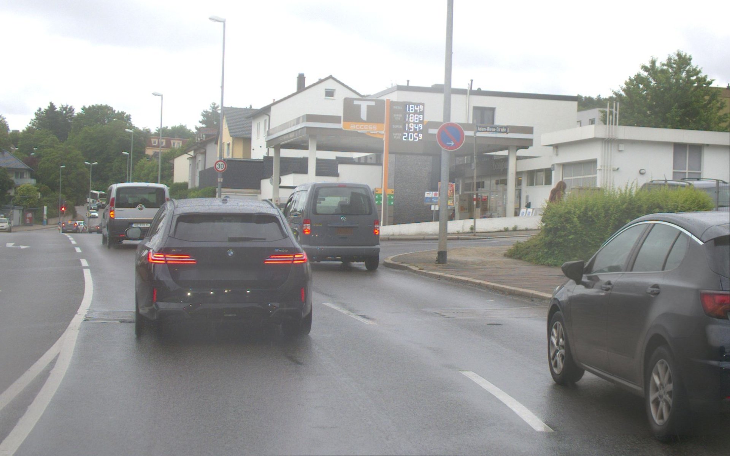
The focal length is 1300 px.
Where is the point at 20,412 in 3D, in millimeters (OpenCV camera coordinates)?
(-2389, 1315, 9091)

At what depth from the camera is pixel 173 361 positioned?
1264 cm

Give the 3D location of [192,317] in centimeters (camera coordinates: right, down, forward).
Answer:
(-168, 92, 1280)

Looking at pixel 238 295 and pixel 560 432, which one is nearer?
pixel 560 432

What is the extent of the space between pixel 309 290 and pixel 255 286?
55 cm

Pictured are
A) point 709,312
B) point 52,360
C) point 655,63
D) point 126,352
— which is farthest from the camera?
point 655,63

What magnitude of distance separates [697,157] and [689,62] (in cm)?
2020

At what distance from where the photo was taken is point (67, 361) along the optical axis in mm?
11886

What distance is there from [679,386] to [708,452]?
0.58 m

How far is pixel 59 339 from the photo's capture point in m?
13.5

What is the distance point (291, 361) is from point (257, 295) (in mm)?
769

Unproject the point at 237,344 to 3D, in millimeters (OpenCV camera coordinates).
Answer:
(-1239, 1192, 12888)

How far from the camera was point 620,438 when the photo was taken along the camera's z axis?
8.30 m

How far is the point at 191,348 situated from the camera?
504 inches

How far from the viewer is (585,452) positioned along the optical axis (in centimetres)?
789

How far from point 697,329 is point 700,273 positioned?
0.32 meters

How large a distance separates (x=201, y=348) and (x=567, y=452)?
574 centimetres

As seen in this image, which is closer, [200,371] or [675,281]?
[675,281]

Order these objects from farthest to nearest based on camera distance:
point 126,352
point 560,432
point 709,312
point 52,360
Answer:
point 126,352 → point 52,360 → point 560,432 → point 709,312

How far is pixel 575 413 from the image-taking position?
9290 millimetres

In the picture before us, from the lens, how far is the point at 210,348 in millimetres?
12787

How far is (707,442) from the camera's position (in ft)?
24.6

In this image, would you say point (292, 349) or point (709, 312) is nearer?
point (709, 312)
